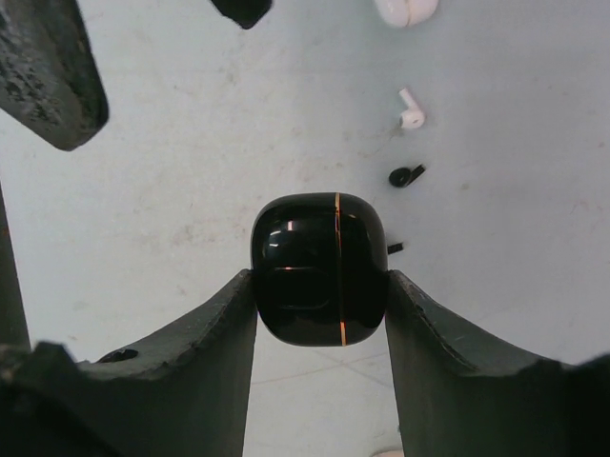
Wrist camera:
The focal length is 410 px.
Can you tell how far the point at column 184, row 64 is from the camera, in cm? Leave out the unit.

27.4

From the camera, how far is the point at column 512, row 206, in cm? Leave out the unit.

33.0

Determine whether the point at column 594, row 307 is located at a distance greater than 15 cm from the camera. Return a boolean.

true

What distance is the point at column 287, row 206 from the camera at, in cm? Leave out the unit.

13.0

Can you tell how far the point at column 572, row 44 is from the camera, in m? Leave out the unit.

0.326

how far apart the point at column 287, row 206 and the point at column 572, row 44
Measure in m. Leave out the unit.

0.333

